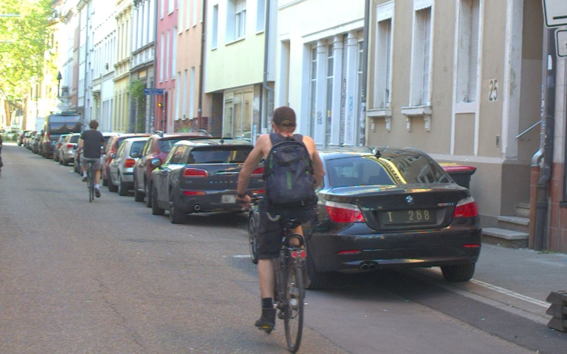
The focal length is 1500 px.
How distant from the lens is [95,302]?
1363 cm

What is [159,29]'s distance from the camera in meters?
71.0

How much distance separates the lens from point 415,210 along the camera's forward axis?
15.0 meters

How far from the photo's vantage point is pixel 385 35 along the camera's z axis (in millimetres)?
29047

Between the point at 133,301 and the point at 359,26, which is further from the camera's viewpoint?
the point at 359,26

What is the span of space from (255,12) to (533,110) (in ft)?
78.5

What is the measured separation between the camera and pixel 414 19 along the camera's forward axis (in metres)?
27.0

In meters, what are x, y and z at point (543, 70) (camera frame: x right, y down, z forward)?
(3.66, -1.50, 21.29)

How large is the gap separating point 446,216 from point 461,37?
959 cm

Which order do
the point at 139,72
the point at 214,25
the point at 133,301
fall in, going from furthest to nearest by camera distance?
the point at 139,72 → the point at 214,25 → the point at 133,301

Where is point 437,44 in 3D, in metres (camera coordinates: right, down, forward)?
(2.66, -2.29, 26.09)

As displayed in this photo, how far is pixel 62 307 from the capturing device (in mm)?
13238

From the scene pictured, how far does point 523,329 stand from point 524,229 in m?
7.85

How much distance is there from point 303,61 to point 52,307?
23844mm

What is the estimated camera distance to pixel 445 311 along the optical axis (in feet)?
48.1

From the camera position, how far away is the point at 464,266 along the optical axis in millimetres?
15152

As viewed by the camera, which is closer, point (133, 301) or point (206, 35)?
point (133, 301)

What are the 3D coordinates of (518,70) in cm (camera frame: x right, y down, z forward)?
(331, -150, 2133)

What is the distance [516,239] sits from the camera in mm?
20045

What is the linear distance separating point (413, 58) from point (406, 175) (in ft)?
39.2

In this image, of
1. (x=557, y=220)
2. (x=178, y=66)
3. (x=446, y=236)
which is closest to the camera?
(x=446, y=236)

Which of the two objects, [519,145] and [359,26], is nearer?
[519,145]

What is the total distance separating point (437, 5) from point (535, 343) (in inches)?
542
